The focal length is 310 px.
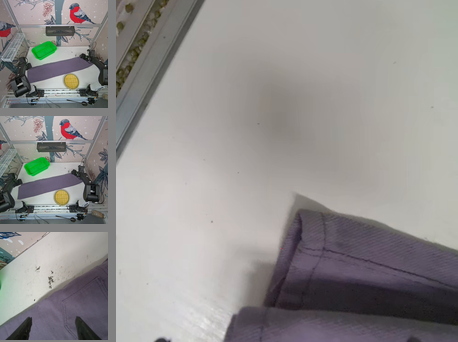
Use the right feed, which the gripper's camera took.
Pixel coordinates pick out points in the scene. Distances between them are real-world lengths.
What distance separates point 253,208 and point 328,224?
0.137 feet

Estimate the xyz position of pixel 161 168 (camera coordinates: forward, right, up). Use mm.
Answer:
(169, -68, 1)

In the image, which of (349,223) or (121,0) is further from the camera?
(121,0)

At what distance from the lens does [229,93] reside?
0.169 metres

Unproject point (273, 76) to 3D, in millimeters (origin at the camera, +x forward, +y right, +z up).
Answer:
(169, -7, 48)

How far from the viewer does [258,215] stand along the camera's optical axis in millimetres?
169

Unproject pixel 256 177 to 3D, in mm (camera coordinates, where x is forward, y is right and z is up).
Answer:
(169, -17, -3)

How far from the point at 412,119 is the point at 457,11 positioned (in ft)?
0.195

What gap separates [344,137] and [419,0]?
8.0 cm

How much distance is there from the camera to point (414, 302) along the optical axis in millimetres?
167

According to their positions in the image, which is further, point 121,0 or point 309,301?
point 121,0

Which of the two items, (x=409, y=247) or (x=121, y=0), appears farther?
(x=121, y=0)

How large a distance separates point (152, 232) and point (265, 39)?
4.57 inches

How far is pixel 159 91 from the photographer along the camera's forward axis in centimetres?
16.9

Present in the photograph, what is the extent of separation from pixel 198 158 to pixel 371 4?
122mm

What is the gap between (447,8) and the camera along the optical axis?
0.556 feet

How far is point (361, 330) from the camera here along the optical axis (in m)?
0.147

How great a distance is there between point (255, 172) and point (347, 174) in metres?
0.050

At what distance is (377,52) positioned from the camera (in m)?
0.169

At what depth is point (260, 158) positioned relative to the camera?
0.555 feet

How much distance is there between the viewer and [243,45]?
6.65 inches
